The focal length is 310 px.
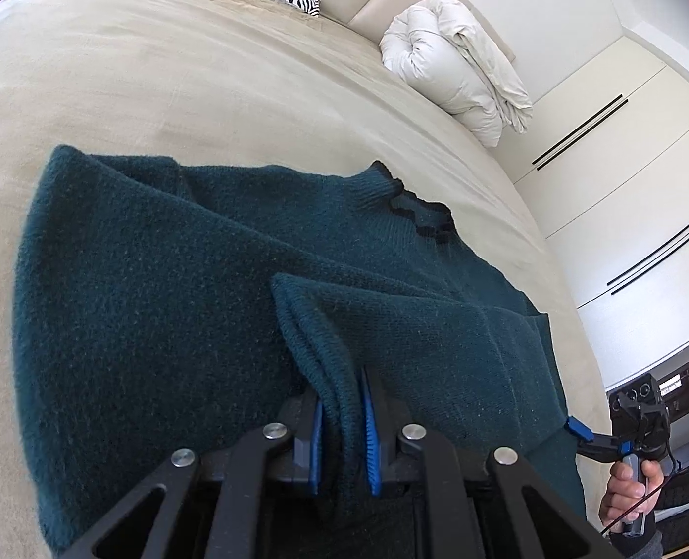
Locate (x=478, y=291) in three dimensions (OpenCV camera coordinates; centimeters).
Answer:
(11.9, 1.0, 25.0)

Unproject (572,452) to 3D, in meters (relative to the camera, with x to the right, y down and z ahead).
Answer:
(0.283, 0.208, 0.246)

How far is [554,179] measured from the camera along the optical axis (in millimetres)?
1566

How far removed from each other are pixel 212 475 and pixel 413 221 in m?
0.21

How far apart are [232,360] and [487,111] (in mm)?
1278

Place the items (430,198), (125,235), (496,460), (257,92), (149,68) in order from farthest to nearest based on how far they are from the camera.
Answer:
1. (430,198)
2. (257,92)
3. (149,68)
4. (125,235)
5. (496,460)

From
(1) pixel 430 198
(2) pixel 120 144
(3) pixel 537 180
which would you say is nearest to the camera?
(2) pixel 120 144

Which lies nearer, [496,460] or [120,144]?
[496,460]

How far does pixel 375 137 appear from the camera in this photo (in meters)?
0.31

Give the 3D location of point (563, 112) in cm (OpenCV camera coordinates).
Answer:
(156.6, -122.3, 150.4)

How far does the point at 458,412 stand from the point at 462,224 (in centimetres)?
24.8

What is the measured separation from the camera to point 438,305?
178 millimetres

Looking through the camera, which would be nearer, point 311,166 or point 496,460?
point 496,460

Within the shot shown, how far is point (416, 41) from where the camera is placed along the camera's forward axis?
0.87m

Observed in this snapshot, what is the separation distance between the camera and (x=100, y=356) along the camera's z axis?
63 mm

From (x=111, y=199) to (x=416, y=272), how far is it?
0.17 metres

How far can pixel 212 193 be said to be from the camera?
0.12m

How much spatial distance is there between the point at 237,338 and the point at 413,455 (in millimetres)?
68

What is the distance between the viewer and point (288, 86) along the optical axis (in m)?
0.25

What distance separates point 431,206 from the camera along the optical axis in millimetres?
249

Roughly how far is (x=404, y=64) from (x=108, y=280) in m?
1.17

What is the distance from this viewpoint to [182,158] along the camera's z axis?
0.416 ft
